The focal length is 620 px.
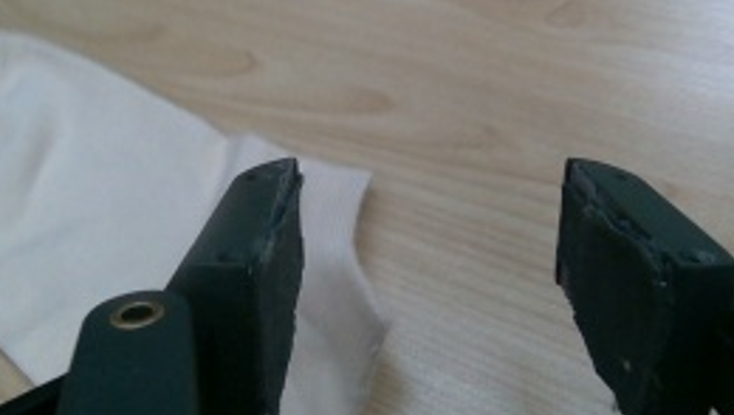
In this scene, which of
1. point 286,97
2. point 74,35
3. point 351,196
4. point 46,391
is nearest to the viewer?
point 46,391

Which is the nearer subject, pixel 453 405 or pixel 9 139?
pixel 453 405

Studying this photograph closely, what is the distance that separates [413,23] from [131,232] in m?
0.112

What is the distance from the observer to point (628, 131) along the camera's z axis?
17.2 cm

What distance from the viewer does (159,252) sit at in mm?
169

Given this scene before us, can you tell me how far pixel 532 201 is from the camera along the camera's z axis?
164 mm

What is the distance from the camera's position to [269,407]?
7.9 centimetres

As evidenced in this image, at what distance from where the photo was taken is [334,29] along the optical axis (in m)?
0.209

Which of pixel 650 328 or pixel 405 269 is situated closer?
pixel 650 328

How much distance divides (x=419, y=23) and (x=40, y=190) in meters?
0.130

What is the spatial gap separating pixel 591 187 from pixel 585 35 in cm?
12.1

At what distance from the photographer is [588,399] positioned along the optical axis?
135 mm

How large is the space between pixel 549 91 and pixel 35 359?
0.158 metres

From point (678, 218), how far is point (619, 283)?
0.038 ft

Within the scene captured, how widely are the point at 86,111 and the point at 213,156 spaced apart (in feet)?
0.168

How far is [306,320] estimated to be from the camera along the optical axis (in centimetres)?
15.3

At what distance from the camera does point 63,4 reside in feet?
0.767

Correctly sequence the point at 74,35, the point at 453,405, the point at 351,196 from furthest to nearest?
the point at 74,35 → the point at 351,196 → the point at 453,405

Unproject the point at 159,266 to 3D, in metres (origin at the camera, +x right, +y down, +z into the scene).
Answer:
(-0.055, 0.016, 0.166)

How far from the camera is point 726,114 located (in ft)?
0.563

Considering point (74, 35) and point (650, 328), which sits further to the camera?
point (74, 35)

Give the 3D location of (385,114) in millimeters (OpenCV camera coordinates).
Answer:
(6, -28, 186)

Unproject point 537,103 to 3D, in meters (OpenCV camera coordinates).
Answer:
(0.051, -0.031, 0.181)
